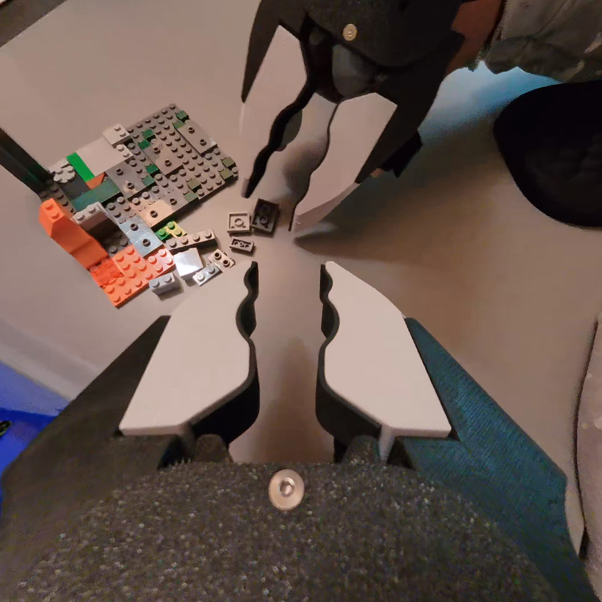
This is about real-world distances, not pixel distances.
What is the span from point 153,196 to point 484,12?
22.9 centimetres

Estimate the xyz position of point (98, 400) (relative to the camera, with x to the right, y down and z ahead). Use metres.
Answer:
(-0.046, 0.022, 0.067)

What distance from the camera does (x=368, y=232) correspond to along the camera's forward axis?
214mm

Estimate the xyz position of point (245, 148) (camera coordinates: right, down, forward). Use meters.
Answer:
(-0.034, -0.093, 0.173)

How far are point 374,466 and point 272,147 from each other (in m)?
0.174

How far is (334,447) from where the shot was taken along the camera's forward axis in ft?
0.564

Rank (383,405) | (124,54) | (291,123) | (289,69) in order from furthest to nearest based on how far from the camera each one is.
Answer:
(124,54) → (291,123) → (289,69) → (383,405)

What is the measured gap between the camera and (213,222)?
21.2cm

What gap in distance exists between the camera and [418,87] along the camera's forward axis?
0.133 meters

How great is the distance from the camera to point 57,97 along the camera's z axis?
242 mm

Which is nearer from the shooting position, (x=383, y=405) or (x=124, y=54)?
(x=383, y=405)

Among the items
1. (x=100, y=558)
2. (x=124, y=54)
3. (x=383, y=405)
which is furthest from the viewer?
(x=124, y=54)

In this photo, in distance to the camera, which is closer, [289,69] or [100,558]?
[100,558]

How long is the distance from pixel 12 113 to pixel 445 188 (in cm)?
36.4

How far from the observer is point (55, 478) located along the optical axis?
5.4cm

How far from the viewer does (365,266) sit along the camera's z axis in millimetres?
206

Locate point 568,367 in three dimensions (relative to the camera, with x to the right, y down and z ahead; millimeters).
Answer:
(164, 40, 190)

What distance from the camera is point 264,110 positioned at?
0.159 metres

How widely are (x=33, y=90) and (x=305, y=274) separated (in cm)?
29.4

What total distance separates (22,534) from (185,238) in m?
0.171

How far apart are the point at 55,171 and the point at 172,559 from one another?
26.9 cm

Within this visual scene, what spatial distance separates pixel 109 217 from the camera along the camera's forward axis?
19.1cm

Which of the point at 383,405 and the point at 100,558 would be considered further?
the point at 383,405
